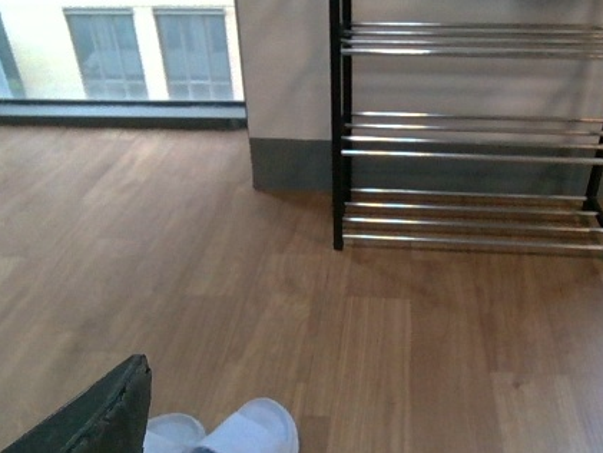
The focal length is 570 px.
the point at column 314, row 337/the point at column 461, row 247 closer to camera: the point at column 314, row 337
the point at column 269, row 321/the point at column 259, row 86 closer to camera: the point at column 269, row 321
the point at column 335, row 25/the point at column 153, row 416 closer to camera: the point at column 153, row 416
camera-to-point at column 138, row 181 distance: 129.3 centimetres
